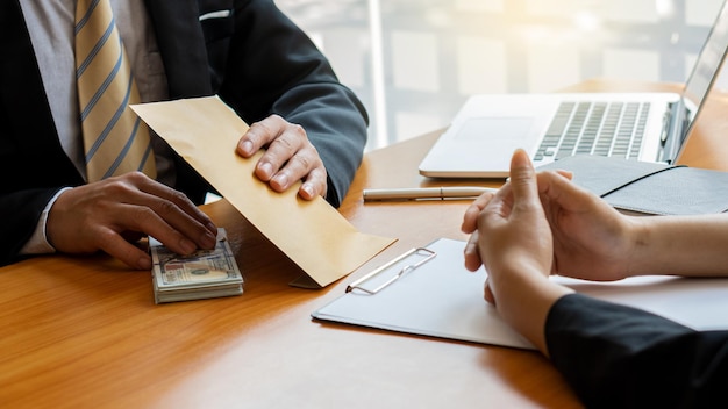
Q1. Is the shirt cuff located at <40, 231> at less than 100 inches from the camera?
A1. yes

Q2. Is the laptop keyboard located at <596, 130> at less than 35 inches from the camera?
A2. no

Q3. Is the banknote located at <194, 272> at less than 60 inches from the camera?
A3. yes

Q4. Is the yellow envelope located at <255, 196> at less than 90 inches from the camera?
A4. yes

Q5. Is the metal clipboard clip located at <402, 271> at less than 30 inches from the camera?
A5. no

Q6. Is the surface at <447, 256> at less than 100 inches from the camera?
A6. yes

